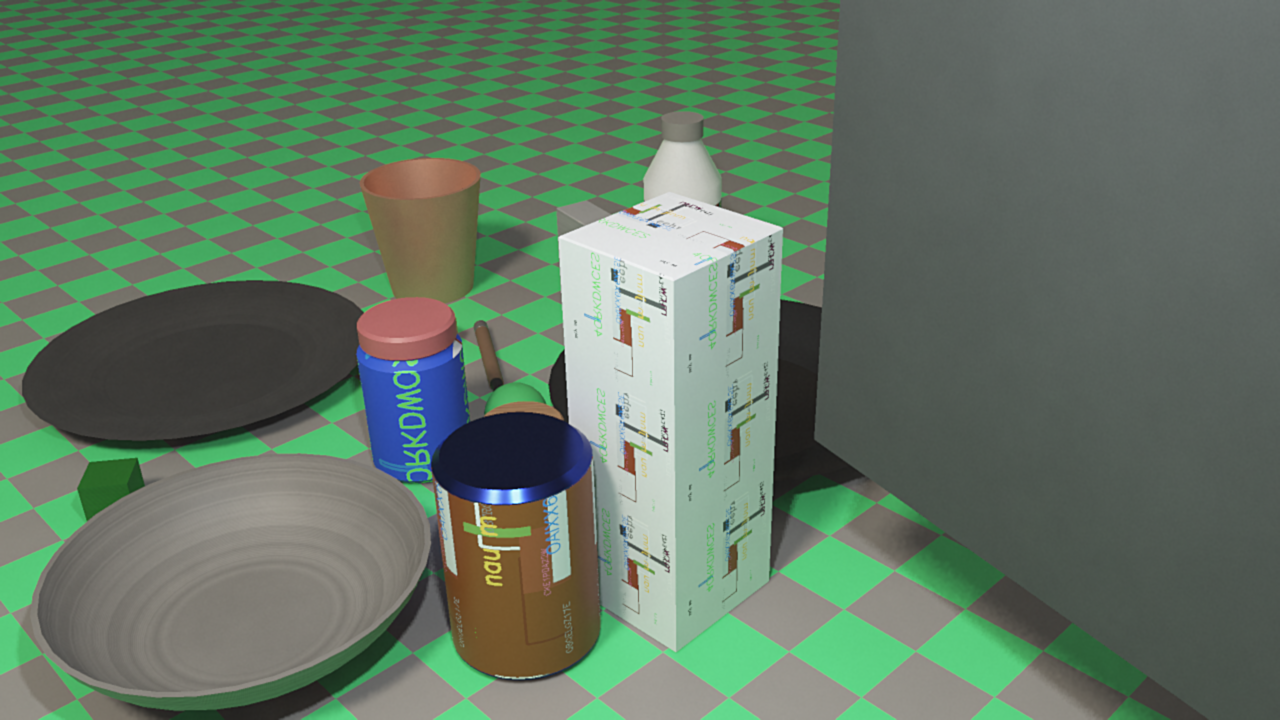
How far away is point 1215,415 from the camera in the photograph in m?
0.362

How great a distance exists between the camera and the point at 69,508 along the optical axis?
706mm

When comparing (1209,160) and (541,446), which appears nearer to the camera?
(1209,160)

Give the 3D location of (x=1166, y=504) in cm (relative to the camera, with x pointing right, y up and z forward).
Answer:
(16.9, -4.7, 38.7)

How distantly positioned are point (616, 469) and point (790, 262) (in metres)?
0.463

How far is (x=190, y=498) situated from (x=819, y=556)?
0.345m

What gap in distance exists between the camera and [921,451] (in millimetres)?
486

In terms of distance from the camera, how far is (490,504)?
52.1 cm

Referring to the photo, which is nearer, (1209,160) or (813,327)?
(1209,160)

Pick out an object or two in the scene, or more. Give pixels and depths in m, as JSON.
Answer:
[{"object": "bowl", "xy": [232, 581], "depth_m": 0.638}, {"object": "plate", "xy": [194, 360], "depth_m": 0.854}]

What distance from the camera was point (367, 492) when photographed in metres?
0.658

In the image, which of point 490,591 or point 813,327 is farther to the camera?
point 813,327

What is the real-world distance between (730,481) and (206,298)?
0.522m

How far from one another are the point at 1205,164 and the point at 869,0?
5.77 inches

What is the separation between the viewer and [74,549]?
0.607m

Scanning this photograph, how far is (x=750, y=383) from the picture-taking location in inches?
22.01

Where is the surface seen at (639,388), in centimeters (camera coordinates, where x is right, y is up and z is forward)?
(0.0, -1.3, 53.3)

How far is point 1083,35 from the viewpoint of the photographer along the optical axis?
366mm
